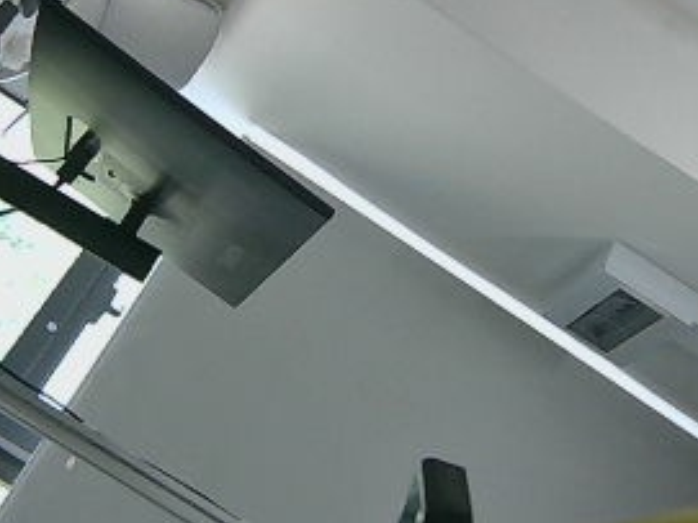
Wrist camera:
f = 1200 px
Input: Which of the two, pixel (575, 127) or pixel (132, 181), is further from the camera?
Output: Pixel (575, 127) is further away.
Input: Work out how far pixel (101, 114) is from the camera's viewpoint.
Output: About 1.14 m from the camera.
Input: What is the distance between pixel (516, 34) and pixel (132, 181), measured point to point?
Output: roughly 1.36 m
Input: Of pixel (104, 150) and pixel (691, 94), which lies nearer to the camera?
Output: Looks like pixel (104, 150).
